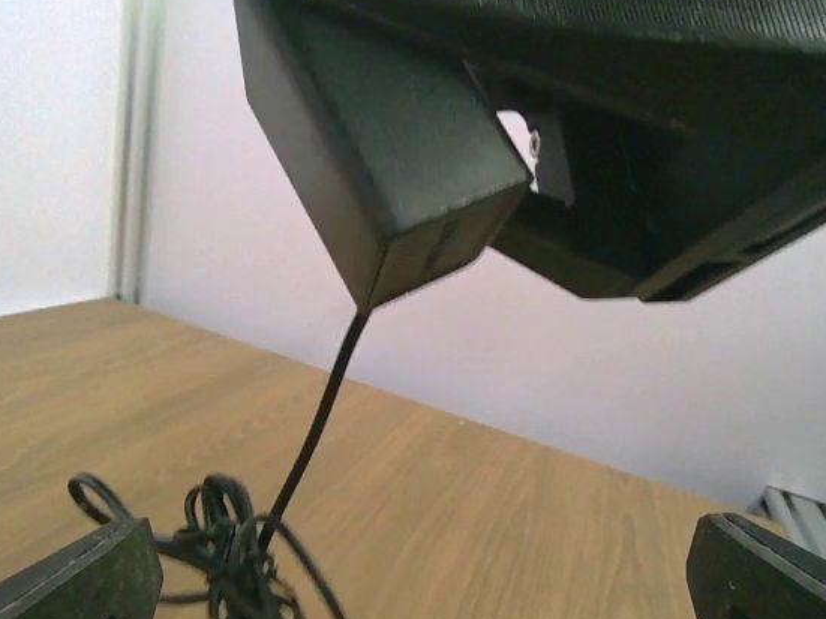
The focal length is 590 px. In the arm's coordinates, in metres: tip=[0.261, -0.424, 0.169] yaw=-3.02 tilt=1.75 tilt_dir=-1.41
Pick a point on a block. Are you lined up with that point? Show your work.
Block: at (392, 144)
Spot straight below the gripper: (423, 555)
Error right in the image ≈ -0.017 m
Error up in the image ≈ 0.002 m
Image right, in the arm's axes = (cos(yaw), sin(yaw)) = (cos(-3.02), sin(-3.02)) = (-0.993, -0.121)
Image up, in the arm's axes = (-sin(yaw), cos(yaw)) = (0.121, -0.993)
Move = error right × image right + error up × image up = -0.017 × (-0.993, -0.121) + 0.002 × (0.121, -0.993) = (0.017, 0.000) m
Target = tip + move = (0.261, -0.424) + (0.017, 0.000) = (0.278, -0.424) m
Length of the move = √(0.017² + 0.000²) = 0.017 m
Lined up (within 0.02 m)? 0.017 < 0.02, so yes
